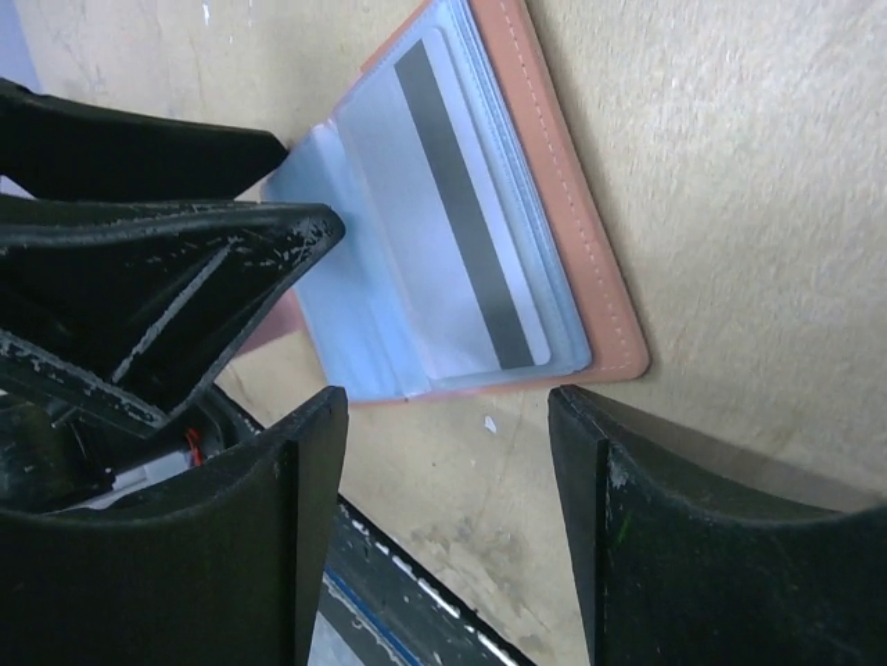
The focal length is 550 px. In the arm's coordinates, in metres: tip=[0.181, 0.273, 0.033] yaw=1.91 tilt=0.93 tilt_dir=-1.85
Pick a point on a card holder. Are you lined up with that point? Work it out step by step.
Card holder: pixel (445, 292)
Spot straight below the gripper: (484, 382)
Error right in the picture ≈ -0.015 m
Error up in the picture ≈ 0.023 m
Picture right, in the arm's axes = (cos(yaw), sin(yaw)) = (cos(1.91), sin(1.91)) = (-0.333, 0.943)
Picture up, in the arm's axes = (-sin(yaw), cos(yaw)) = (-0.943, -0.333)
Move = error right · picture right + error up · picture up = -0.015 · (-0.333, 0.943) + 0.023 · (-0.943, -0.333) = (-0.017, -0.022) m
New position = tip + move = (0.181, 0.273) + (-0.017, -0.022) = (0.164, 0.251) m
Distance to move = √((-0.017)² + (-0.022)²) = 0.028 m
Lined up (within 0.02 m)? 0.028 ≥ 0.02, so no
